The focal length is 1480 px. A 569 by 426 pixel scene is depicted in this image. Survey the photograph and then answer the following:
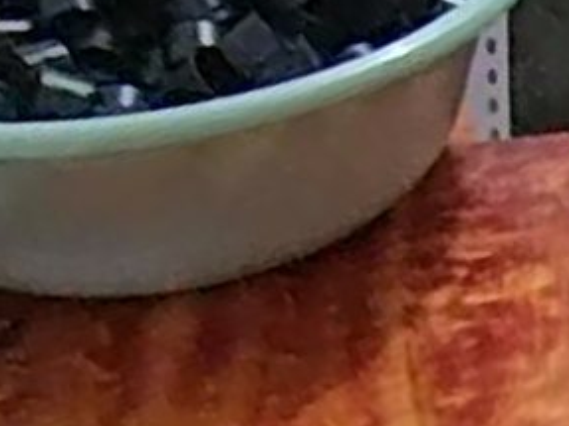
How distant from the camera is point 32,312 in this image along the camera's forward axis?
0.530m

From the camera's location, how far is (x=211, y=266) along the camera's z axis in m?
0.512

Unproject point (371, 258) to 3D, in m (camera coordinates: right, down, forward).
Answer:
(0.031, 0.016, 0.533)

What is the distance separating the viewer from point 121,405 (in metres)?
0.487

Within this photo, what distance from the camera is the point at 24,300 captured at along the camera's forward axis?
0.533m

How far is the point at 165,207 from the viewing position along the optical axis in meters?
0.474

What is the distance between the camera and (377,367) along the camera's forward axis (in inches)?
19.05

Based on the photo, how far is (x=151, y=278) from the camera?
0.509 meters

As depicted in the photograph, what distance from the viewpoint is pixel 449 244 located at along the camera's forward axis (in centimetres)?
53.8

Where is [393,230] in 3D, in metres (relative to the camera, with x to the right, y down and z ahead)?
(0.040, 0.007, 0.540)

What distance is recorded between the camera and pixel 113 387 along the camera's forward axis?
494 millimetres

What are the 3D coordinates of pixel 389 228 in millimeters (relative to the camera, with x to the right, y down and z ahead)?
(38, 6, 539)
